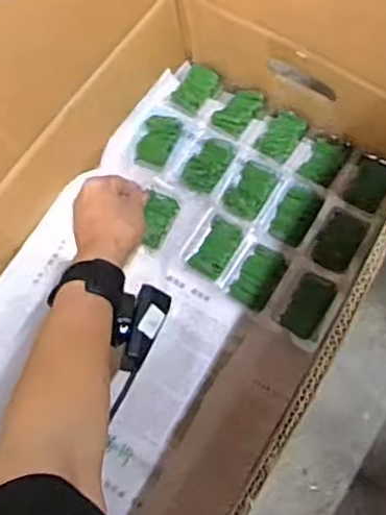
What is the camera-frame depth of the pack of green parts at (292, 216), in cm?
68.7
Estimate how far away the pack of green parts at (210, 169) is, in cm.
70.9
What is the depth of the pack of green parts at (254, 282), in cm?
66.2
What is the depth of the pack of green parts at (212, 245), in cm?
67.5
